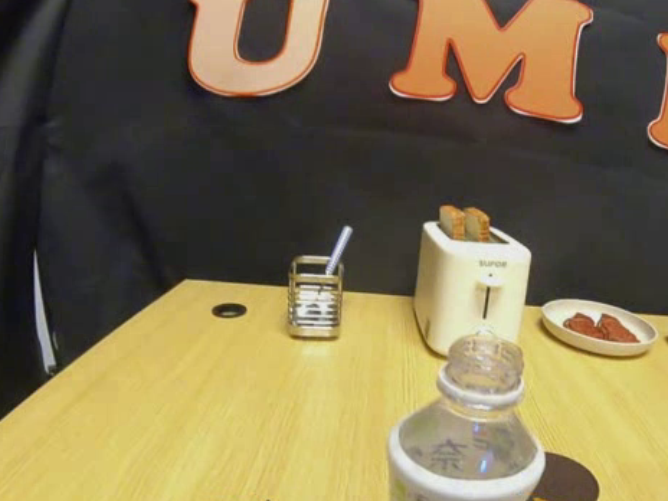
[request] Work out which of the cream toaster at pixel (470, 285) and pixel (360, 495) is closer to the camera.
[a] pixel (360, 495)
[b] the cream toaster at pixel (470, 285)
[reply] a
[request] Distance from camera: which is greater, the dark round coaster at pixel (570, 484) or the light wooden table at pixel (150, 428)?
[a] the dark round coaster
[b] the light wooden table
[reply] b
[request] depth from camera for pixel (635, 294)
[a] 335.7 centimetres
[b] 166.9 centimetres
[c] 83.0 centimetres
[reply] c
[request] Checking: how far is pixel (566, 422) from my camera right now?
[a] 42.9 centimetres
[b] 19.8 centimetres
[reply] a
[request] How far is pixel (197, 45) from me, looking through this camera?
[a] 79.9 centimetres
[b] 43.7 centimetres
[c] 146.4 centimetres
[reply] a
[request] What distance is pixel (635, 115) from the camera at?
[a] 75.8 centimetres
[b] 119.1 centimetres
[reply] a
